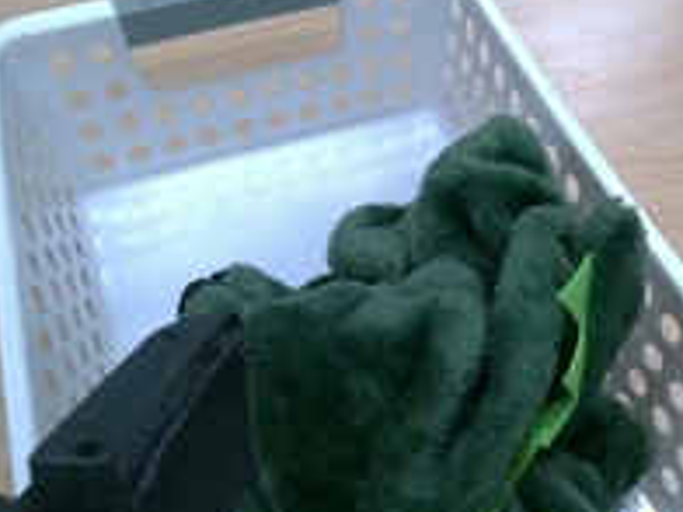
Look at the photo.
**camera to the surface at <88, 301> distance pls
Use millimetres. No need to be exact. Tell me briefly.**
272 millimeters, roughly.

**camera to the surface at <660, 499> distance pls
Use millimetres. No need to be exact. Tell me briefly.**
225 millimeters, roughly.

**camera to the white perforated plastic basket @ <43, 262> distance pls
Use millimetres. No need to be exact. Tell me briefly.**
237 millimeters, roughly.

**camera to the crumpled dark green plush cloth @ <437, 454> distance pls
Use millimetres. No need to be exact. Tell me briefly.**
151 millimeters, roughly.

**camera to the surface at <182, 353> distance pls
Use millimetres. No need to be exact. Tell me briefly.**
88 millimeters, roughly.

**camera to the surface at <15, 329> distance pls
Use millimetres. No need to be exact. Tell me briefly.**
195 millimeters, roughly.

